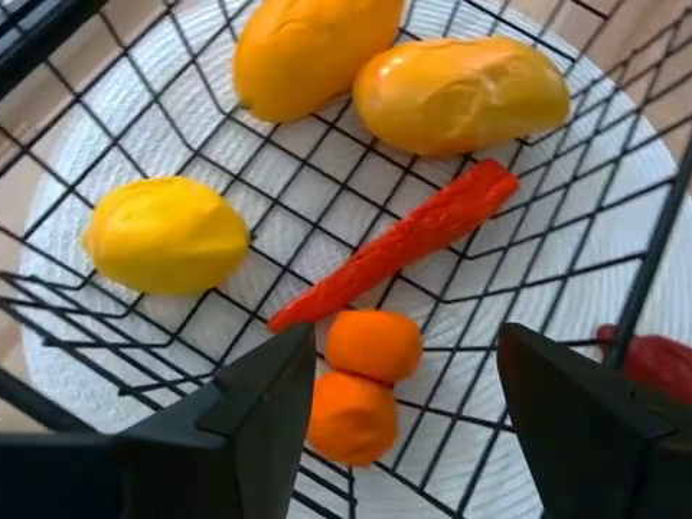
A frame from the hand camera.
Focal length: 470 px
Measured from the camera, the closer of the surface at x=345, y=364 and the surface at x=191, y=162 is the surface at x=345, y=364.
Looking through the camera, the surface at x=672, y=120 is about 12 inches away.
Comparing how far the surface at x=300, y=242 and the surface at x=33, y=443 are from the camera, the nearer is the surface at x=33, y=443.
Between the surface at x=451, y=111 and the surface at x=672, y=120, the distance is 7 inches.
From the lens, the surface at x=513, y=470 is about 9 inches away.
The surface at x=451, y=111 sits 9 inches from the camera.
